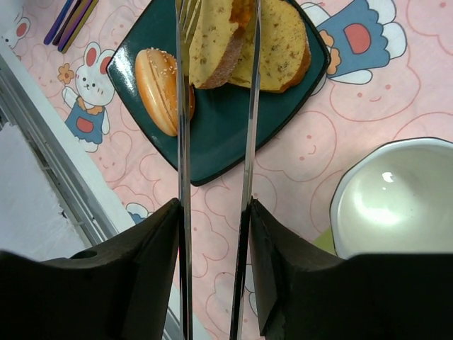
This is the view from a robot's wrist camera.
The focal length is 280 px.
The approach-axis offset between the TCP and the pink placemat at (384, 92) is 12 cm.
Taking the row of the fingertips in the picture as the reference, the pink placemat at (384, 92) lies above it.
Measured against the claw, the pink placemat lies right.
